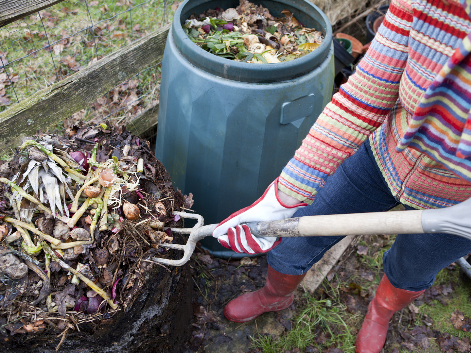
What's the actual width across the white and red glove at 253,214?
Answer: 10.2 centimetres
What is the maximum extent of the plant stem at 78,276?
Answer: 20.8 centimetres
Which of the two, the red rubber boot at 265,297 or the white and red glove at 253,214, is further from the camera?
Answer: The red rubber boot
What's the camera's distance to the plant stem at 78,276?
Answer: 101.9 centimetres
